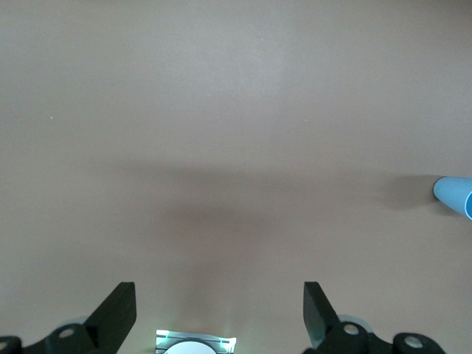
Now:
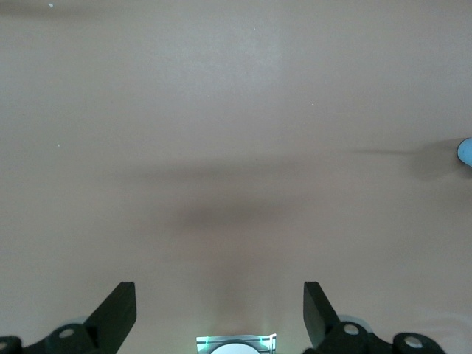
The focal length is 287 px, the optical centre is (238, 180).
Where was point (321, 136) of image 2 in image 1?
[309, 151]
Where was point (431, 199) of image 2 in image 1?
[402, 228]
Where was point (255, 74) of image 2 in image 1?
[256, 82]
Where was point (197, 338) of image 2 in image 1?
[157, 331]
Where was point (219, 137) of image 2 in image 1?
[211, 136]
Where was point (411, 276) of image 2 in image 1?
[373, 300]
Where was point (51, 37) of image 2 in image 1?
[63, 11]
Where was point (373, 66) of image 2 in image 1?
[367, 95]
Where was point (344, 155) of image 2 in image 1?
[328, 173]
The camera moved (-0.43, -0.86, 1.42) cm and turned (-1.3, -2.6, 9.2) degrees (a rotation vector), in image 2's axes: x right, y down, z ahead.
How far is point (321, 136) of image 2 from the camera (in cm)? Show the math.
Same point in image 1: (309, 151)
Lens distortion: small
Without the rotation = (309, 151) rotated by (1.3, 2.6, -9.2) degrees = (317, 132)
Disparity in x = 317 - 321 = -4 px, too small to triangulate
Estimated depth ≈ 57.1 cm
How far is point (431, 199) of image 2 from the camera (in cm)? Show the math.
Same point in image 1: (402, 228)
Lens distortion: small
Without the rotation = (402, 228) rotated by (1.3, 2.6, -9.2) degrees = (425, 194)
Disparity in x = 425 - 431 = -6 px, too small to triangulate
Estimated depth ≈ 62.0 cm
